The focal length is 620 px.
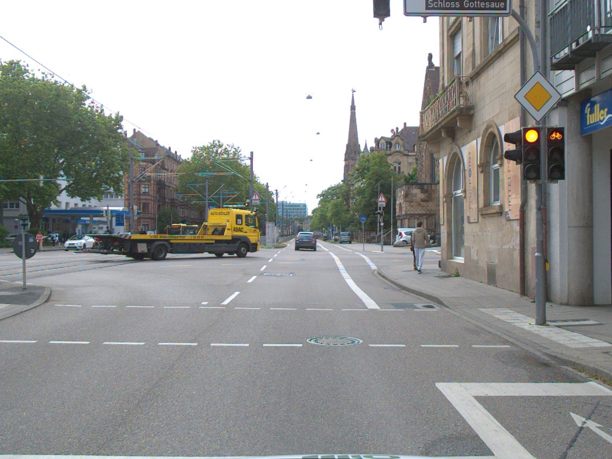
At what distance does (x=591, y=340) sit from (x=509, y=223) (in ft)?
21.3

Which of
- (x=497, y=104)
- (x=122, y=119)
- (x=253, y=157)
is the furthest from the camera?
(x=122, y=119)

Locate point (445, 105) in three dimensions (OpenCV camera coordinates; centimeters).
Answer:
(434, -367, 1905)

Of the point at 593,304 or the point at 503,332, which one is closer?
the point at 503,332

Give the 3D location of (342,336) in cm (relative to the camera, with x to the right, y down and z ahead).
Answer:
(53, 145, 881)

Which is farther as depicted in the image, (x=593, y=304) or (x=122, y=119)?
(x=122, y=119)

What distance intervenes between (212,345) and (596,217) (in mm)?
8263

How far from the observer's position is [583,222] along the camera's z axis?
12023 millimetres

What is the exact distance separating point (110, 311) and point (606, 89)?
10392 mm

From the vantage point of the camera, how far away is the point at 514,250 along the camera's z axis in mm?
14247

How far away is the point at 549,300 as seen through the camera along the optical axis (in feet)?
41.2

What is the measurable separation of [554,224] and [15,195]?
7390 centimetres

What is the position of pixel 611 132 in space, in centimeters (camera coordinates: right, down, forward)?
(608, -183, 1219)

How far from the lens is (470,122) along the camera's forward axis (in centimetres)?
1781

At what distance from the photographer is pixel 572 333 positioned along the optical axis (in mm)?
9023

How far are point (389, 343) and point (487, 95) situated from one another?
10024 millimetres

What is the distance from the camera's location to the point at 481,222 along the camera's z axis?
16942 millimetres

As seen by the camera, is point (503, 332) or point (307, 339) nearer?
point (307, 339)

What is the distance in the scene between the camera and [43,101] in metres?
65.9

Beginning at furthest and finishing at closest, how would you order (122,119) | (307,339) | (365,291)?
(122,119)
(365,291)
(307,339)

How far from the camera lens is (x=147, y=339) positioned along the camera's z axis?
330 inches

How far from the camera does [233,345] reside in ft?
26.4

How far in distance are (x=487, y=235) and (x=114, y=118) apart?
7050 cm
